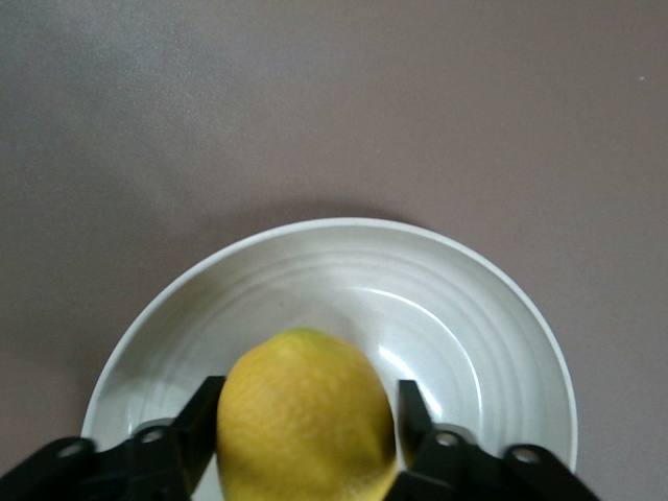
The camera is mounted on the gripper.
camera to the plate seen at (470, 334) distance pls
Measure in cm. Return JSON.
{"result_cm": 17.7}
From the camera's viewpoint, is the spot at pixel (231, 475) closer in than the spot at pixel (145, 353)? Return JSON.
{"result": true}
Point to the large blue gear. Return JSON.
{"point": null}
Which is at less depth: the lemon or the spot at pixel (346, 193)? Return JSON.
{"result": "lemon"}
depth from camera for the spot at pixel (473, 23)
Measure in cm. Return JSON.
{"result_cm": 17.4}
